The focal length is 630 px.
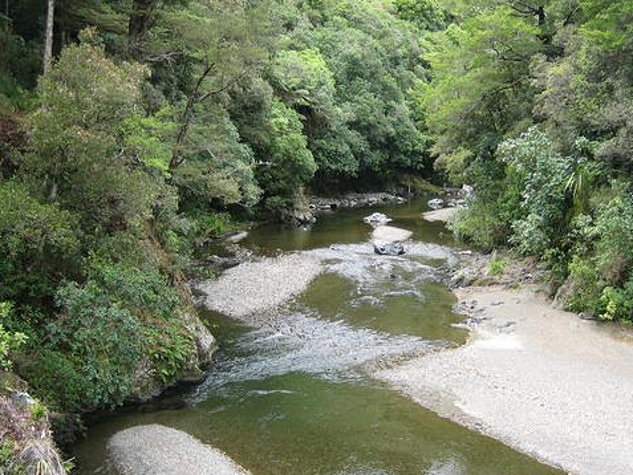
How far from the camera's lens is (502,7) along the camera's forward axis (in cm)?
3002

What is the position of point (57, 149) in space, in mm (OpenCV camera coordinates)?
(-5766, -1960, 14269)

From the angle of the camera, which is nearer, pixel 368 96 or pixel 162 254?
pixel 162 254

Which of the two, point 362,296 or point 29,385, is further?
point 362,296

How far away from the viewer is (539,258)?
87.5 ft

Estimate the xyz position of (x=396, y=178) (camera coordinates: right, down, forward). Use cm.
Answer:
(816, -601, 6414)

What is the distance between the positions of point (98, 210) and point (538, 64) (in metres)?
21.1

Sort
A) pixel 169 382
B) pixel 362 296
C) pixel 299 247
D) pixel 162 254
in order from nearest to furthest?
1. pixel 169 382
2. pixel 162 254
3. pixel 362 296
4. pixel 299 247

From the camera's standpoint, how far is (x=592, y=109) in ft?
74.3

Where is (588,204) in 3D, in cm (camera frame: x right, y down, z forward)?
(1026, -122, 2340)

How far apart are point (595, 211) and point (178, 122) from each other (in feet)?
52.6

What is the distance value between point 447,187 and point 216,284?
44.8 m

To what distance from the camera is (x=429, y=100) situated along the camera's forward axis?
33873 millimetres

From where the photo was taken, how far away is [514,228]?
27049mm

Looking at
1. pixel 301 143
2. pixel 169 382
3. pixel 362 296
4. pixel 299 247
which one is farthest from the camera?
pixel 301 143

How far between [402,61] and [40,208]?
196 ft

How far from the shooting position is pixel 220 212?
4062cm

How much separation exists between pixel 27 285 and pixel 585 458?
41.4 feet

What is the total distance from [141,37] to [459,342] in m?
15.8

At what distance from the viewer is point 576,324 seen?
20793 millimetres

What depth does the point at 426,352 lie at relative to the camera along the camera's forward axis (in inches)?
774

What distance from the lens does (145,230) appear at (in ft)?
64.5

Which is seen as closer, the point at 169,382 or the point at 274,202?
the point at 169,382
